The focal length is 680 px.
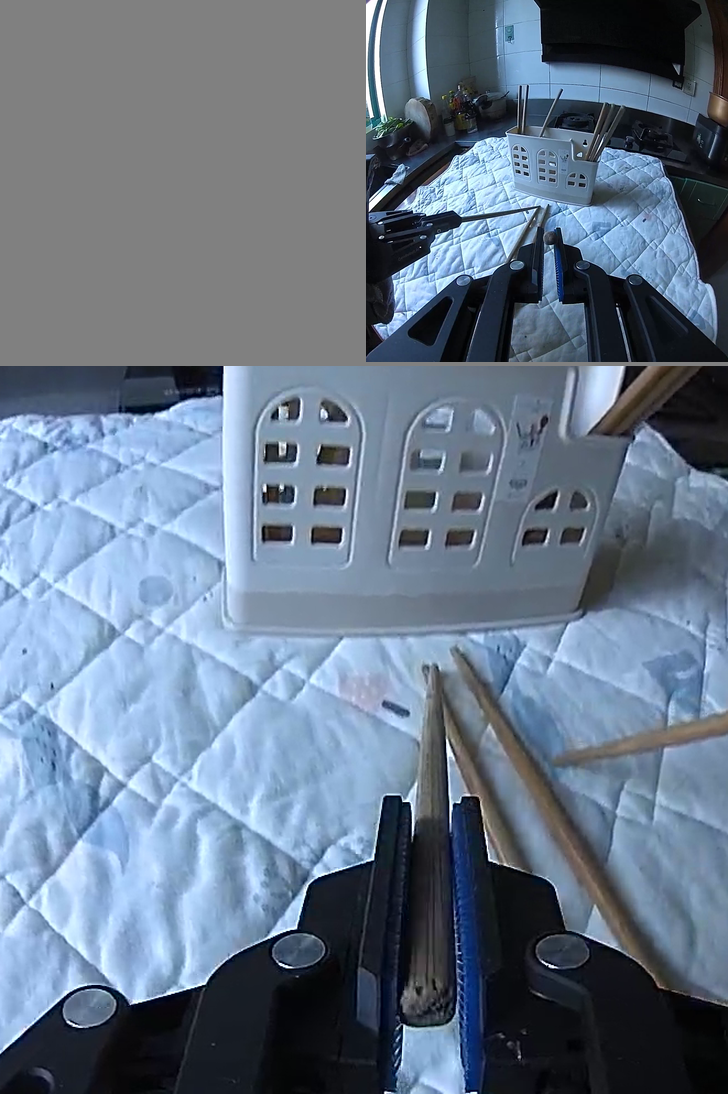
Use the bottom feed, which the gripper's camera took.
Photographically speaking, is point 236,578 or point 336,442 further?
point 236,578

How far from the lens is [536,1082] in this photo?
0.072m

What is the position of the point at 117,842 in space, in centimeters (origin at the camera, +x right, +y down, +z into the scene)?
(-9.0, 4.3, 23.6)

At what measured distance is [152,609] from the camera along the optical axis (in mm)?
331

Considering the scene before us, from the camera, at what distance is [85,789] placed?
0.251 metres

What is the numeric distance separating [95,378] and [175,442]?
29.3cm

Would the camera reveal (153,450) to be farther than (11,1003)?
Yes

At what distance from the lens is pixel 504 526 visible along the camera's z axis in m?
0.303

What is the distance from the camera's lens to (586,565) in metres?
0.337

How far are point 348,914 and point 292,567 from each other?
0.758ft

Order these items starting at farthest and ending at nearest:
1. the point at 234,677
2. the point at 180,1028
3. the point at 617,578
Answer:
the point at 617,578 → the point at 234,677 → the point at 180,1028

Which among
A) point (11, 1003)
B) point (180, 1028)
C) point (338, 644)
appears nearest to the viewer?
point (180, 1028)

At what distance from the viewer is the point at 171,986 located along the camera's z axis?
0.201 meters

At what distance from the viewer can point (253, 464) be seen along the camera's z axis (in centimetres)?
26.6

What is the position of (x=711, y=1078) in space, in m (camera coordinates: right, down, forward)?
(0.039, 0.043, 0.065)

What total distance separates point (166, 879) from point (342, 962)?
0.157 metres

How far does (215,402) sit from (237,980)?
562 millimetres

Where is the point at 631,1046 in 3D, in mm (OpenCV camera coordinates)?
(28, 36, 65)

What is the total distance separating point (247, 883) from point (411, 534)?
16.8 centimetres

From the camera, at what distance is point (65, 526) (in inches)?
15.09

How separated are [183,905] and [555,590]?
0.790ft

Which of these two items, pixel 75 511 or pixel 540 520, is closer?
pixel 540 520

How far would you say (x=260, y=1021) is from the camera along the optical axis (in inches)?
2.87
